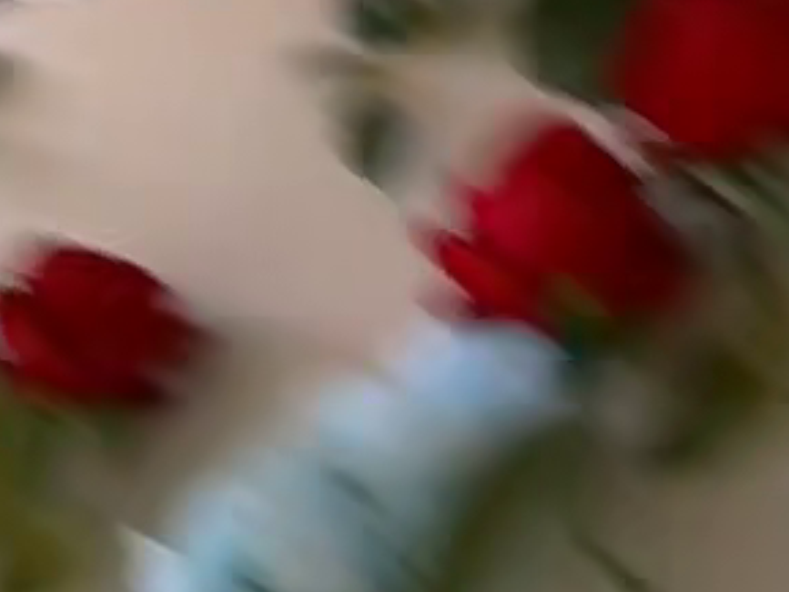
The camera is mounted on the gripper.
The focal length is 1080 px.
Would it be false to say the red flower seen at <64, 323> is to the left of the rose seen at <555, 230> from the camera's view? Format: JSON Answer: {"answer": "no"}
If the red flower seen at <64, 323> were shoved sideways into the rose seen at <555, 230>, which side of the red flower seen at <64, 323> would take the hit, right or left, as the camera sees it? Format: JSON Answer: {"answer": "right"}
